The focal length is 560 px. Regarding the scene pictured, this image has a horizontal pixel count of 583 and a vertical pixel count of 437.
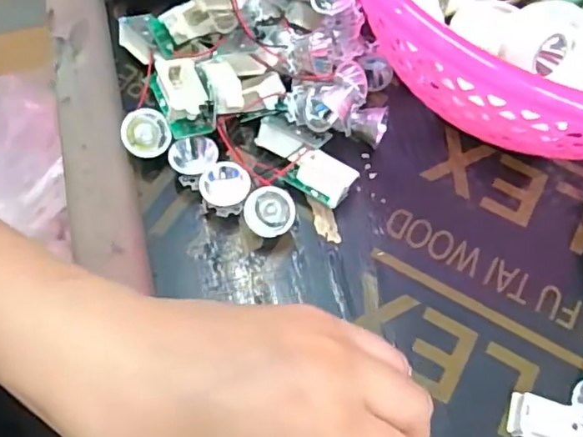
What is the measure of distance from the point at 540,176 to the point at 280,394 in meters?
0.20

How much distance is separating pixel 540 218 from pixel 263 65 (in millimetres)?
158

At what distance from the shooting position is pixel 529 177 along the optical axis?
291 millimetres

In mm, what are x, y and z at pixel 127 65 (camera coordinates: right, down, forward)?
(-91, -85, 314)

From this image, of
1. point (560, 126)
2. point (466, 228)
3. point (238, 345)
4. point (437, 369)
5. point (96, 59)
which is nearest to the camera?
point (238, 345)

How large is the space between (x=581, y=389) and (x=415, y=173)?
126 mm

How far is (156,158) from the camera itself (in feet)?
0.92

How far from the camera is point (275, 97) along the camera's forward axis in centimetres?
27.6

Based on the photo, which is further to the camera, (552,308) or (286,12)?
(286,12)

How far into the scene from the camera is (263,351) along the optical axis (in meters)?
0.17

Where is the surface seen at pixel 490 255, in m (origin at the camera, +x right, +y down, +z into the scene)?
(0.097, 0.018, 0.270)

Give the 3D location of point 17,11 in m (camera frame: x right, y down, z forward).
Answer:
(-0.751, -0.567, 1.556)

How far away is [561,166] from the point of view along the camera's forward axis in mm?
295

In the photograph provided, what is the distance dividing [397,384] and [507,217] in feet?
0.43

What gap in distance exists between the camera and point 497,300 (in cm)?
26.1

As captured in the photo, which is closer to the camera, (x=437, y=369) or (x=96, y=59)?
(x=437, y=369)

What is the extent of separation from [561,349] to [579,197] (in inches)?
3.33

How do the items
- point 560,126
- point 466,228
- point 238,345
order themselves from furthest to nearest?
point 466,228 → point 560,126 → point 238,345

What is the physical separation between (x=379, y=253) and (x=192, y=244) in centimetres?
9.1

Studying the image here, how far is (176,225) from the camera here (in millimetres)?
275

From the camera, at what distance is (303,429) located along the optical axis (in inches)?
6.35

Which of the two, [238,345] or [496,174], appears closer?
[238,345]

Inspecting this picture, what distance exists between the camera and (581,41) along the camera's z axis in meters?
0.29
